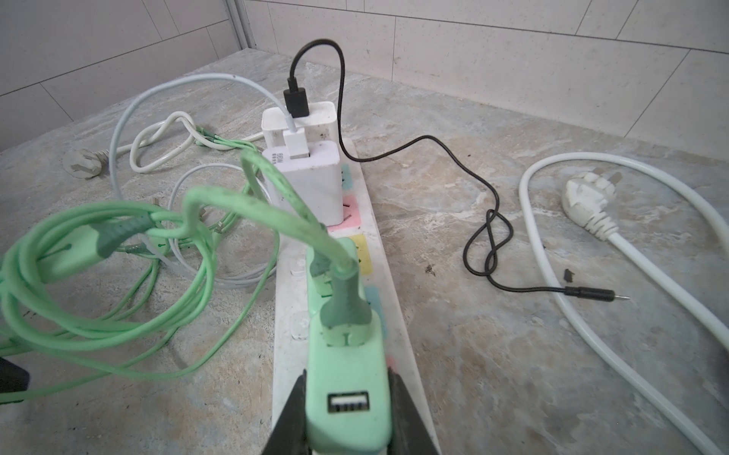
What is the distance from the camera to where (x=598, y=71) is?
0.297 metres

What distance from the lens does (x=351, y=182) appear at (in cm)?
23.0

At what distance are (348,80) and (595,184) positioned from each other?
0.376 meters

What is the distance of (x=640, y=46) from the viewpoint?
26.9 centimetres

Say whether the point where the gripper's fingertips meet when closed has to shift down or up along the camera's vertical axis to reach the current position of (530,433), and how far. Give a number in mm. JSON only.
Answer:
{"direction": "down", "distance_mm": 46}

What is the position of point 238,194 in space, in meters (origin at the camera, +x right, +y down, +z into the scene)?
(-0.024, -0.010, 0.055)

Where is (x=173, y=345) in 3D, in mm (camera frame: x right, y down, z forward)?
(-127, 67, 183)

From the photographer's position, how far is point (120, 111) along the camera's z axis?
17.07 inches

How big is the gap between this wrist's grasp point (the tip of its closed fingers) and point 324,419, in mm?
22

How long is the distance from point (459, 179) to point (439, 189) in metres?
0.027

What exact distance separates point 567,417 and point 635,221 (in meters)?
0.182

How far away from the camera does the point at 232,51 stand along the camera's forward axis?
62.2cm

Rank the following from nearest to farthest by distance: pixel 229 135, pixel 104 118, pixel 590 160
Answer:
pixel 590 160 < pixel 229 135 < pixel 104 118

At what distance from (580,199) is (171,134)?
49.4 cm

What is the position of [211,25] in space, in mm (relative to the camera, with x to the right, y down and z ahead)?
(-309, -458, 569)

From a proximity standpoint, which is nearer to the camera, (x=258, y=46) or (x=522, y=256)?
(x=522, y=256)

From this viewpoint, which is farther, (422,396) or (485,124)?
(485,124)

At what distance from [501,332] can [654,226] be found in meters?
0.175

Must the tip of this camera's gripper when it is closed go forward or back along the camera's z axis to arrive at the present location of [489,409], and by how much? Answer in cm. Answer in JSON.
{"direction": "forward", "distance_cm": 5.4}

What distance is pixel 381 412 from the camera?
0.243 feet

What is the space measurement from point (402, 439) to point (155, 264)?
0.246 meters

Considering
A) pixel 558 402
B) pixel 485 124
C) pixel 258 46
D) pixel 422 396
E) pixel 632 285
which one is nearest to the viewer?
pixel 422 396

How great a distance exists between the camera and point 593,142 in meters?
0.288

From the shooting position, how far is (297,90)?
0.170 metres

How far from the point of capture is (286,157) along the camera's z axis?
177 millimetres

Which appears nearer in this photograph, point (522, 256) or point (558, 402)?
point (558, 402)

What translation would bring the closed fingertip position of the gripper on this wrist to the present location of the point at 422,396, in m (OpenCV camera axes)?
(0.036, 0.018, 0.030)
